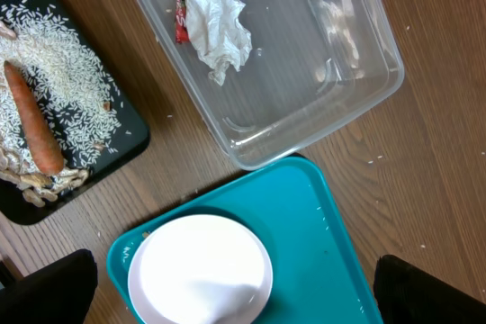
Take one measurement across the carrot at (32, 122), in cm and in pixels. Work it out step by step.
Real size ≈ 13.0 cm
Opposite edges: (5, 61), (55, 174)
Size in the image = √((55 - 5)² + (174 - 61)²) = 124 px
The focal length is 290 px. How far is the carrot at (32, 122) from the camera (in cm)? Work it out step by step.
Distance = focal length · real size / size in the image = 290 · 13.0 / 124 = 30.4 cm
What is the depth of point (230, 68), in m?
0.351
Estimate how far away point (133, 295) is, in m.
0.362
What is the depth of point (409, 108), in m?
0.394
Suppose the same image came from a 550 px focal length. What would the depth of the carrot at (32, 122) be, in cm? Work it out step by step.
Distance = focal length · real size / size in the image = 550 · 13.0 / 124 = 57.7 cm
